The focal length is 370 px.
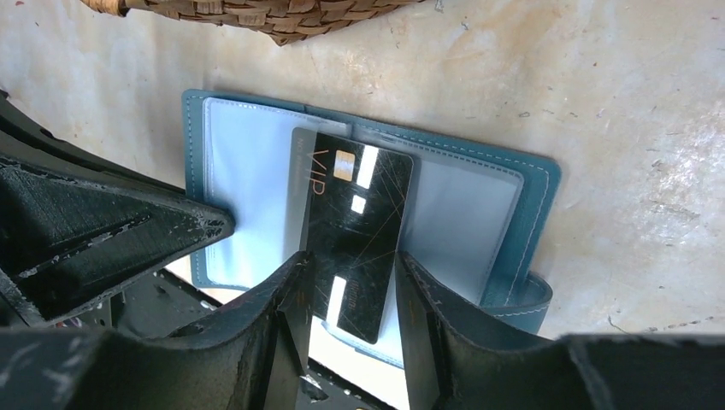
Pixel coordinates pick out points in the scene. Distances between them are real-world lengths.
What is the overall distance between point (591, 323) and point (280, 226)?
131 millimetres

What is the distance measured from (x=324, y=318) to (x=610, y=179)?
0.125m

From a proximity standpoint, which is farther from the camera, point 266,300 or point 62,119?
point 62,119

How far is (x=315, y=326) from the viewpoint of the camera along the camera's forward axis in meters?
0.192

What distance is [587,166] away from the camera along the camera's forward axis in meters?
0.118

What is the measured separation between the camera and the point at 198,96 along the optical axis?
0.166 m

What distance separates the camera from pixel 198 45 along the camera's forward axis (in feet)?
0.571

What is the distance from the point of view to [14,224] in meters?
0.136

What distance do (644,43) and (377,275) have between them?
0.379 ft

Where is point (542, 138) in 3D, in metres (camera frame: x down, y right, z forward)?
(-0.023, 0.060, 0.122)

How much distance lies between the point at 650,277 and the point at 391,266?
87 mm

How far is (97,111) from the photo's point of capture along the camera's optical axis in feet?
0.730

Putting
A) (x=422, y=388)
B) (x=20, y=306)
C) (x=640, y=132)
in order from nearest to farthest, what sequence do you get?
(x=422, y=388) < (x=640, y=132) < (x=20, y=306)

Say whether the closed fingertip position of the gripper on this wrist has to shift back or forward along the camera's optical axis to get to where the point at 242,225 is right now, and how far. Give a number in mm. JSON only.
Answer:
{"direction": "forward", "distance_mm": 30}

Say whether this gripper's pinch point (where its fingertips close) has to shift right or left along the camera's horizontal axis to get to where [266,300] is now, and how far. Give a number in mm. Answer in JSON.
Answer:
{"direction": "left", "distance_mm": 20}

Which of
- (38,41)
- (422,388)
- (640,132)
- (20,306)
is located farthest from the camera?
(38,41)

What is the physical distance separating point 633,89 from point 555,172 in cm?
3.1

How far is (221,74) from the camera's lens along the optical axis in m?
0.173

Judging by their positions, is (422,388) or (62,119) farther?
(62,119)

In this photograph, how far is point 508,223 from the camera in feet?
0.429

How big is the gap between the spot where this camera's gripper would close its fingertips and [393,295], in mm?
23

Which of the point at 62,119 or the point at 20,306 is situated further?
the point at 62,119

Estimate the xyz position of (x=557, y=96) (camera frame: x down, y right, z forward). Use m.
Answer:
(-0.035, 0.062, 0.117)

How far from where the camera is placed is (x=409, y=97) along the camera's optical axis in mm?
138

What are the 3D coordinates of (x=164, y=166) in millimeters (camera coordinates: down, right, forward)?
(-23, -113, 209)

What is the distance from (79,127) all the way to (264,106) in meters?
0.159

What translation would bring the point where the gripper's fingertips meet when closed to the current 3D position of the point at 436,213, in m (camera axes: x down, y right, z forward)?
(-0.018, 0.032, -0.010)
